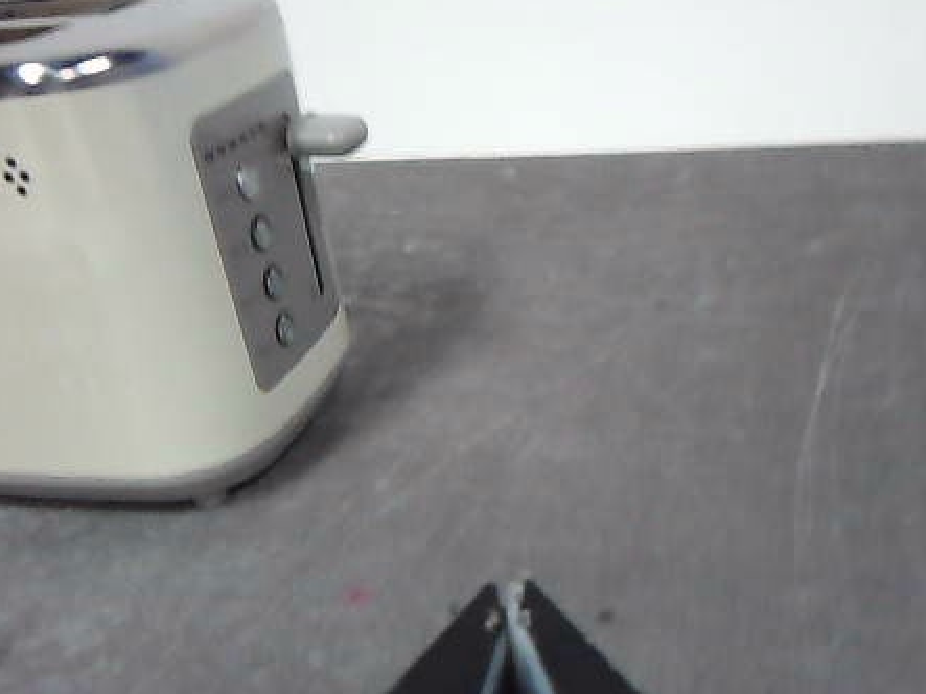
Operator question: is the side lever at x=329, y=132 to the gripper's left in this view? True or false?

true

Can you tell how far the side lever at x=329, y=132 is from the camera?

0.374 m

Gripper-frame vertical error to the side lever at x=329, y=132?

up by 0.045 m

